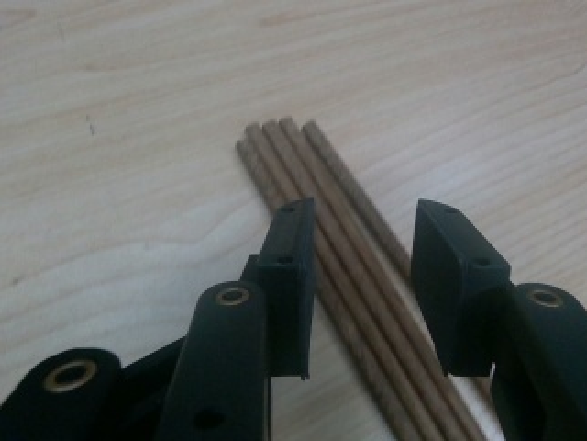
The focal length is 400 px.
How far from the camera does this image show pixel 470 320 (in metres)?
0.074

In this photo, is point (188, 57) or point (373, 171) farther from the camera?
point (188, 57)

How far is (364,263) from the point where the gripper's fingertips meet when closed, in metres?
0.044

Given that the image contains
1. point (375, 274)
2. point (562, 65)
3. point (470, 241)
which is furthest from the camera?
point (562, 65)

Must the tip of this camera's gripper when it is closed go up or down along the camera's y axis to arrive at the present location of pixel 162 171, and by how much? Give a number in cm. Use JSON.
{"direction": "up", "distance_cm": 2.8}

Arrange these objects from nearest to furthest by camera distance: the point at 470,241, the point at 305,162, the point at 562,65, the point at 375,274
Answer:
the point at 470,241
the point at 375,274
the point at 305,162
the point at 562,65

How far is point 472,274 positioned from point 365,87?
0.145m

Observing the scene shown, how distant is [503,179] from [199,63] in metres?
0.157

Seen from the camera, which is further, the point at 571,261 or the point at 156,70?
the point at 156,70

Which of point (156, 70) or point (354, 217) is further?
point (156, 70)

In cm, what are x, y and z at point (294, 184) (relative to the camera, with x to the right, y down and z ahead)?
(0.1, -1.5, 16.7)

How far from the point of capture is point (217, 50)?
20.7cm

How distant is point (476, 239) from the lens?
0.265ft

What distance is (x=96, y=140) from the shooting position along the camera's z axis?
184mm

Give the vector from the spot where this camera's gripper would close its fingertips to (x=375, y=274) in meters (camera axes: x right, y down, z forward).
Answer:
(0.011, 0.014, 0.040)

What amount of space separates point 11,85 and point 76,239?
9.3 centimetres

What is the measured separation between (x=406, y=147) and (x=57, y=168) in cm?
15.3

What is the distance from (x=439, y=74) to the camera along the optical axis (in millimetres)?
198

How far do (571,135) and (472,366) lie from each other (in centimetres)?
16.0

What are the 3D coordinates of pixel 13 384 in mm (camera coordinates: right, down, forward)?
(-94, 56, 142)

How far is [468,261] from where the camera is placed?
0.074 meters

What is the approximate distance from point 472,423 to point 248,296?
0.105 metres

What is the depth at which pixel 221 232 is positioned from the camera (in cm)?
16.4

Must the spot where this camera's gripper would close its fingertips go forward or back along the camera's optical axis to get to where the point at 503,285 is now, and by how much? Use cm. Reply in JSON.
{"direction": "back", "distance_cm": 3.9}

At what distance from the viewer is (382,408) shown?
0.437ft

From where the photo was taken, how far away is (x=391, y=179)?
0.566ft

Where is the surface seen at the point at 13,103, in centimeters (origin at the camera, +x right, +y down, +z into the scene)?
(-12.9, -5.4, 19.4)
